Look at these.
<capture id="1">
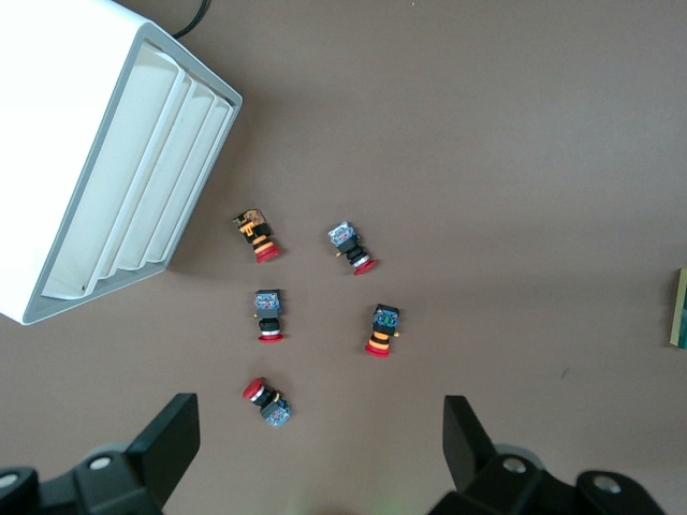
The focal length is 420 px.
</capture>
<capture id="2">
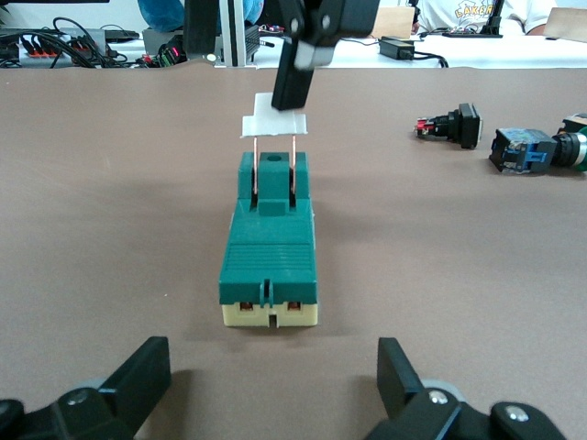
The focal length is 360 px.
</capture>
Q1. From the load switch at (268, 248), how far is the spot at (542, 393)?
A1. 12.8 cm

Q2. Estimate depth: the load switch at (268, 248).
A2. 16.9 cm

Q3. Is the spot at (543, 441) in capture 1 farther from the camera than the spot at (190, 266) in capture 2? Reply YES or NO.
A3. YES

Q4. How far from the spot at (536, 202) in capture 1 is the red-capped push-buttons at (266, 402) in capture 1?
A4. 51.7 cm

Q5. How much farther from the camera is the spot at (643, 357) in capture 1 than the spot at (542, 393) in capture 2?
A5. 51.4 cm

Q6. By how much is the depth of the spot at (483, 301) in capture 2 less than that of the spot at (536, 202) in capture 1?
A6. 43.4 cm

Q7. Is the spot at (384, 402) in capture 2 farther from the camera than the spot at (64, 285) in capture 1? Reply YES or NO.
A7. NO

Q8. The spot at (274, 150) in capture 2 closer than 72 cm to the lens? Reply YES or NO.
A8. YES

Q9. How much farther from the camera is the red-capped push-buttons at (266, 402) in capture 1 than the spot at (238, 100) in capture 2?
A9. 16.4 cm

